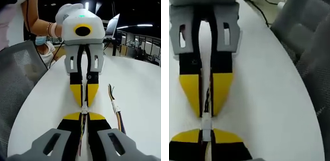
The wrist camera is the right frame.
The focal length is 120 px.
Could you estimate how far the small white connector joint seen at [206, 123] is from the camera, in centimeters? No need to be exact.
12 cm
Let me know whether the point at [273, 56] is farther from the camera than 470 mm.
nope
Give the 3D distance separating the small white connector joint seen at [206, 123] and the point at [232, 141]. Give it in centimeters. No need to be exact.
5 cm
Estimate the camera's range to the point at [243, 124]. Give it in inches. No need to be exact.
6 in
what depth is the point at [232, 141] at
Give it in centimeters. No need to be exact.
9 cm
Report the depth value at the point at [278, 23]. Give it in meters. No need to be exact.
0.29 m
